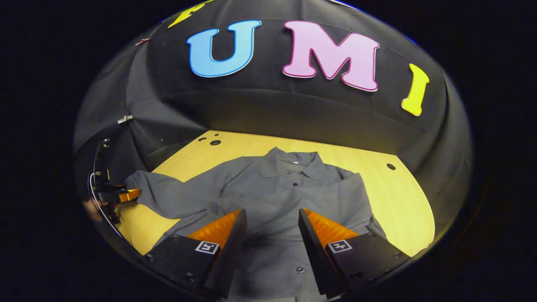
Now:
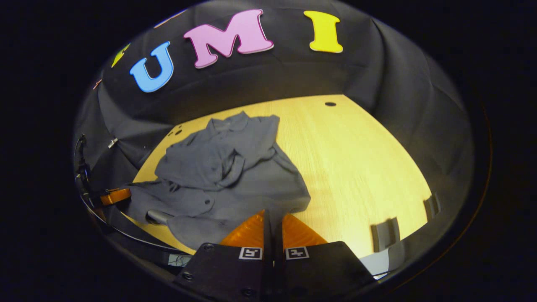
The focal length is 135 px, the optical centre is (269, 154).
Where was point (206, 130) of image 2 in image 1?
[266, 160]
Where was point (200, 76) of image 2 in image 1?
[281, 86]
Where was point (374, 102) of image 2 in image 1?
[417, 168]
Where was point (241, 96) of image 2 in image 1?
[313, 129]
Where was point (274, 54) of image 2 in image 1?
[371, 99]
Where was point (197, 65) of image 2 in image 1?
[286, 71]
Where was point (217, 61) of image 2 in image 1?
[313, 77]
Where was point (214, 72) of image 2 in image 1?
[299, 89]
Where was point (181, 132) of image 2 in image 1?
[219, 144]
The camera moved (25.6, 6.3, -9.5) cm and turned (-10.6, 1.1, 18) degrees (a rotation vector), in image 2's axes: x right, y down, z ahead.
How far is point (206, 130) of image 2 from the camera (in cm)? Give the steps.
Match in image 1: (266, 160)
Lens distortion: too large to triangulate
Depth by eye ≈ 54.2 cm
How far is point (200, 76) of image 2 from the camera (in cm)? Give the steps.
Match in image 1: (281, 86)
Lens distortion: too large to triangulate
Depth by eye ≈ 46.9 cm
